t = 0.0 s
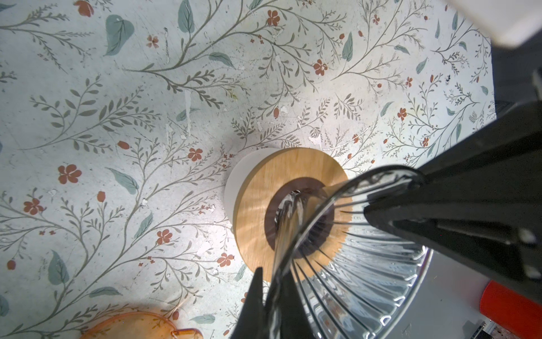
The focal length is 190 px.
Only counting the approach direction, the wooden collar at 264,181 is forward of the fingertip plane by 50 mm.
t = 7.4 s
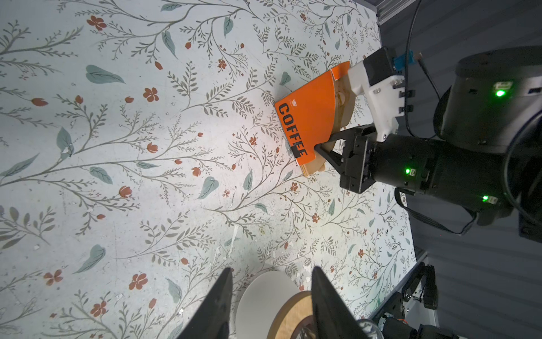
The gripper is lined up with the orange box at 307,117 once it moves 59 mm to the right and 25 mm up.
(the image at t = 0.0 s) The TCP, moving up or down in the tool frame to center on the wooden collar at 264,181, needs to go 23 mm up.
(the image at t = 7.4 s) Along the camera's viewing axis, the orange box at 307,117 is 286 mm out.
